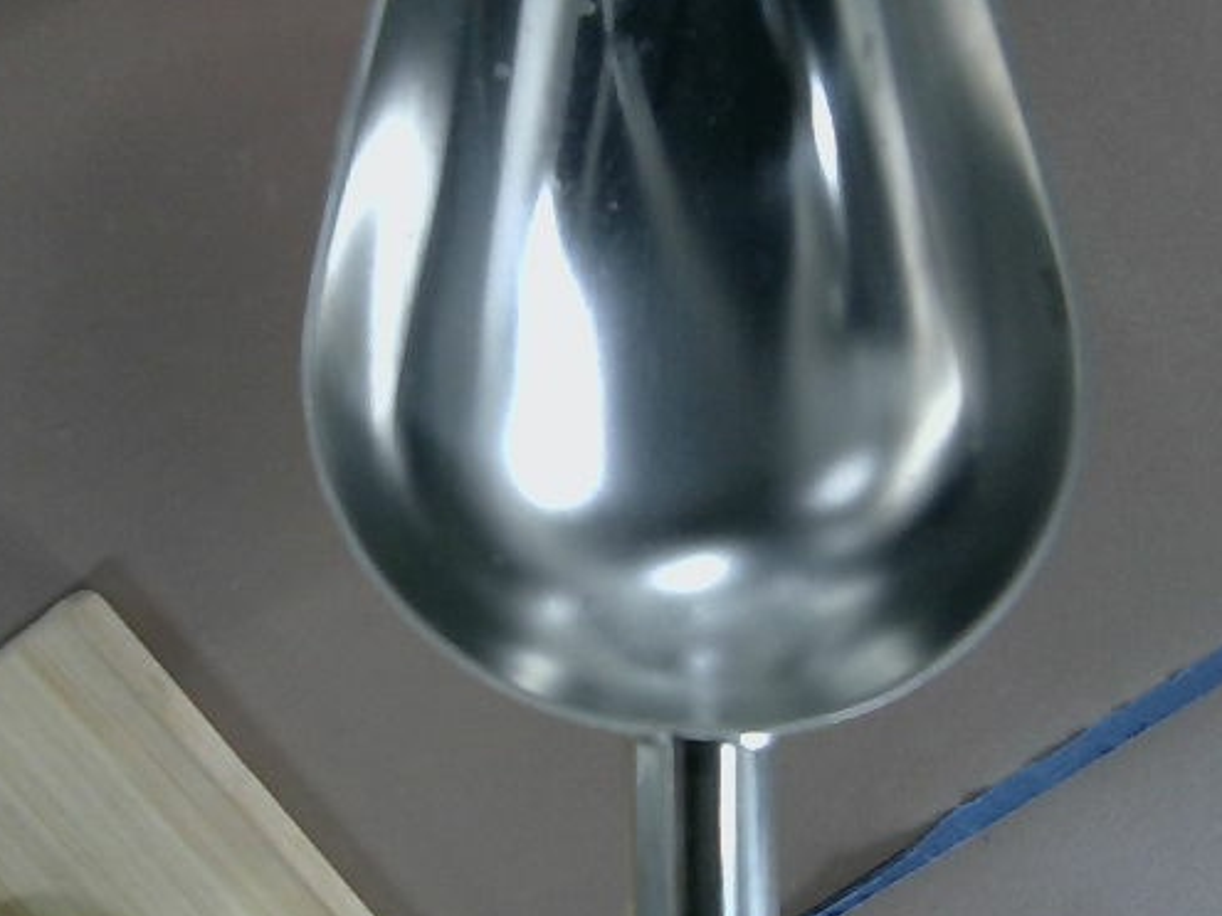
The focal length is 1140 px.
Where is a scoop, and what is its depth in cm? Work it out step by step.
Location: (687, 361)
Opposite edges: (339, 511), (1052, 511)
Size in pixels = 1052 − 339 = 713 px
Real size ≈ 9.2 cm
Depth = focal length × real size ÷ size in pixels = 1140 × 9.2 ÷ 713 = 14.7 cm
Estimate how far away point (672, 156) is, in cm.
13.9
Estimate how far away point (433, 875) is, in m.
0.330
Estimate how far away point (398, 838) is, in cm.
32.8
